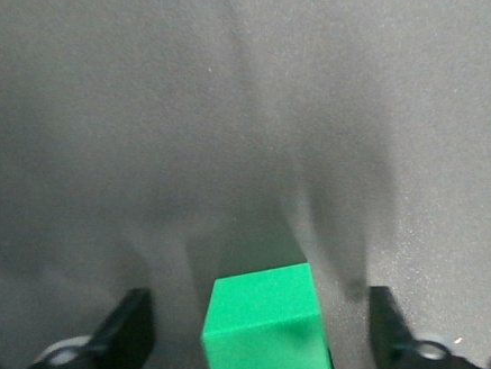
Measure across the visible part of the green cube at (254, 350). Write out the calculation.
Physical span ~ 3.4 cm
Endpoints: (207, 360), (324, 337)
Span in the image = sqrt((324 - 207)**2 + (360 - 337)**2) = 119 px
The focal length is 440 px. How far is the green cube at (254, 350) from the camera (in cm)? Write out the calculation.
Distance = focal length * physical span / span in the image = 440 * 3.4 / 119 = 12.6 cm
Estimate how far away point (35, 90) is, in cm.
14.9
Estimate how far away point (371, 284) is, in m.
0.168
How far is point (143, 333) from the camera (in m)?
0.144
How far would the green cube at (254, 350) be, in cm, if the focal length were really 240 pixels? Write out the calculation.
Distance = focal length * physical span / span in the image = 240 * 3.4 / 119 = 6.9 cm
